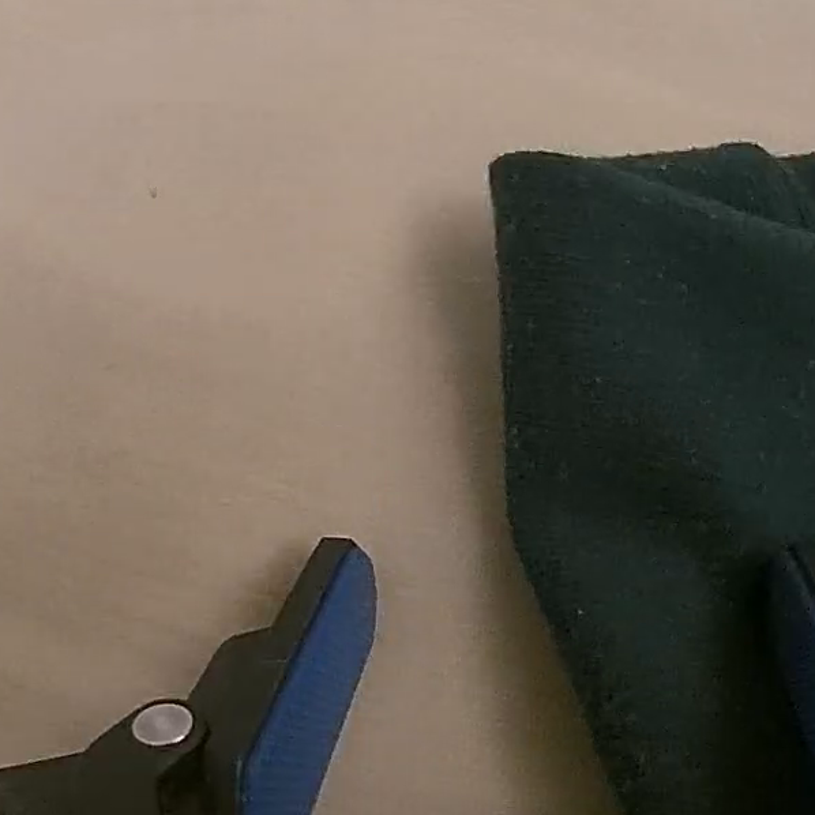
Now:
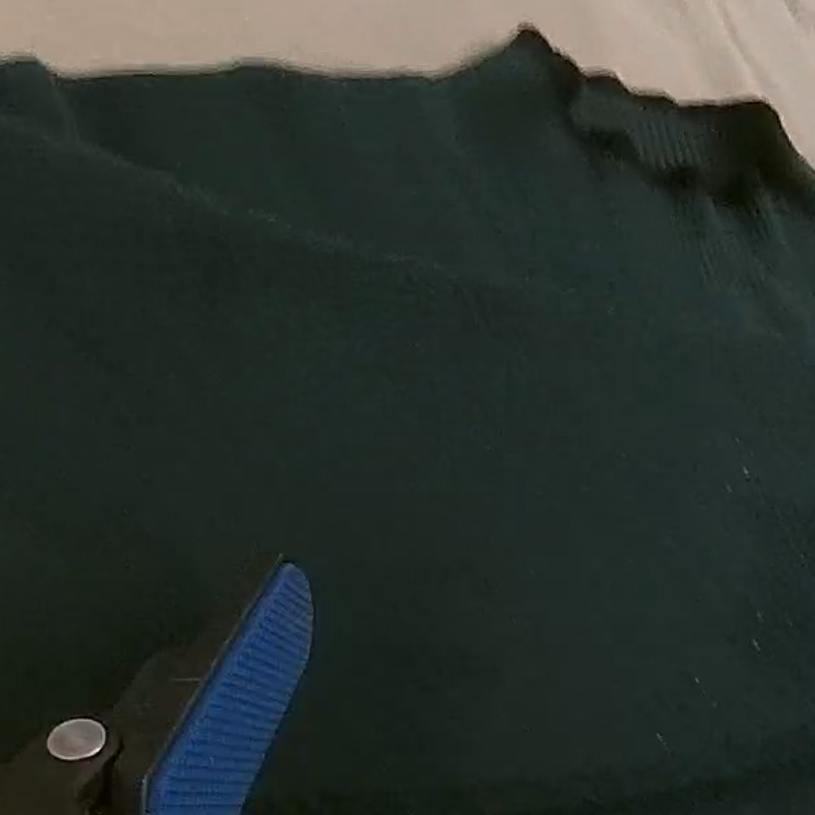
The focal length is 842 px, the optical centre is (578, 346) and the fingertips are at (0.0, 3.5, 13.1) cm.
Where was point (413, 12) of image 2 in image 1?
out of view
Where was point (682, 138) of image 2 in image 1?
out of view
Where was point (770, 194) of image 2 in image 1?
out of view
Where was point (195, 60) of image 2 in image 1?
out of view
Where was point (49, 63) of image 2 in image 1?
[766, 146]
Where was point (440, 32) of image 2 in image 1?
out of view
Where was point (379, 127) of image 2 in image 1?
out of view
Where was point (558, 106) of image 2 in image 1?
out of view
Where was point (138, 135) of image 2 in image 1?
out of view
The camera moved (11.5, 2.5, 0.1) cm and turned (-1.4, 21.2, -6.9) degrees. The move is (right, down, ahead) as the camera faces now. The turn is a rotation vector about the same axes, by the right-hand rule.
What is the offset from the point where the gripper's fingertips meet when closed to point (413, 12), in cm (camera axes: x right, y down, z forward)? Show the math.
In image 1: out of view, so can't triangulate
Depth by eye ≈ 28.5 cm
Right of the camera ≈ -6.0 cm
Down from the camera ≈ -12.1 cm
Offset = (right, down, depth) − fingertips = (-6.0, -12.1, 28.5) − (0.0, 3.5, 13.1) = (-6.0, -15.6, 15.4) cm
Would the fingertips close on that exact spot? no
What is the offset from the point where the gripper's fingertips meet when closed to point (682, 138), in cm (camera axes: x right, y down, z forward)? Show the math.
In image 1: out of view, so can't triangulate
Depth by eye ≈ 28.9 cm
Right of the camera ≈ 3.7 cm
Down from the camera ≈ -7.3 cm
Offset = (right, down, depth) − fingertips = (3.7, -7.3, 28.9) − (0.0, 3.5, 13.1) = (3.7, -10.8, 15.8) cm
Would the fingertips close on that exact spot? no
